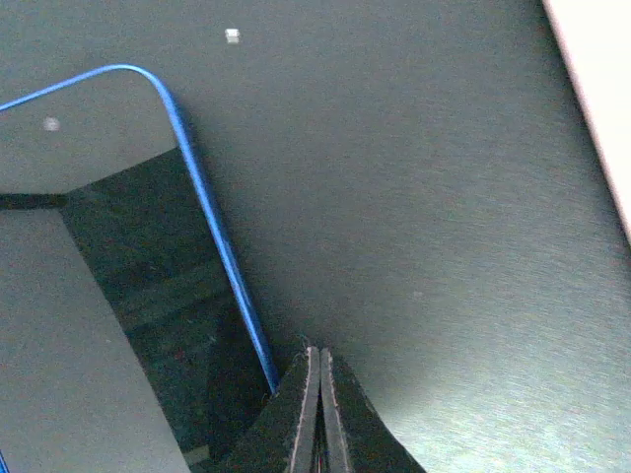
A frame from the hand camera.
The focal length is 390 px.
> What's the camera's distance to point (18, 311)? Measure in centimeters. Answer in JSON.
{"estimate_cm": 10}
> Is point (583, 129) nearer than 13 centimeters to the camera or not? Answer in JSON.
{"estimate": true}
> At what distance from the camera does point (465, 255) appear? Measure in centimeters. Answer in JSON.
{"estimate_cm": 9}
